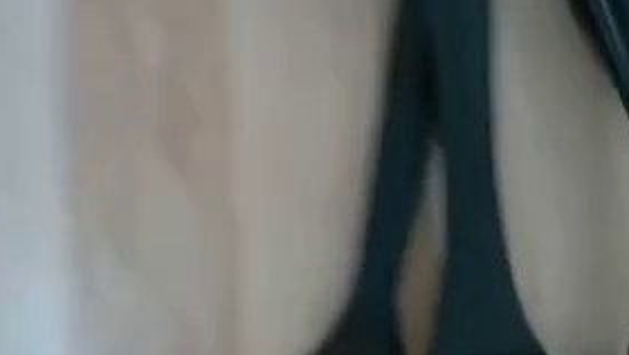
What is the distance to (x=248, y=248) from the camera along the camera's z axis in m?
0.230

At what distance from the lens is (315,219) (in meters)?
0.231

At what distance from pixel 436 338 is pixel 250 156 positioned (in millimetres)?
81

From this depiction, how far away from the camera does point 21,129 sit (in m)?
0.240

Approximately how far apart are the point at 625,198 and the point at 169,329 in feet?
0.496

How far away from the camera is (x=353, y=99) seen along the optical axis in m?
0.239

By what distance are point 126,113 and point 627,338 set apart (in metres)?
0.174

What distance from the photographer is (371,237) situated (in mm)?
226

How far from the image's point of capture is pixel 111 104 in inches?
9.47

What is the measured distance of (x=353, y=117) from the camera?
23.7cm

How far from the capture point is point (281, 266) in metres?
0.228

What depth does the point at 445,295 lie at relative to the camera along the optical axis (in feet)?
0.712

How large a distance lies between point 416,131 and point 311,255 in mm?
51

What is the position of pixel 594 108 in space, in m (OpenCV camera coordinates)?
(0.094, -0.024, 0.236)

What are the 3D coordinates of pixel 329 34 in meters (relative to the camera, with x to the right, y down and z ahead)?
(0.006, -0.046, 0.243)

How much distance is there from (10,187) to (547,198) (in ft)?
0.542

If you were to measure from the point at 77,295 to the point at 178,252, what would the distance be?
0.031 meters

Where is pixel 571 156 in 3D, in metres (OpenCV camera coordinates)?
(0.085, -0.008, 0.234)
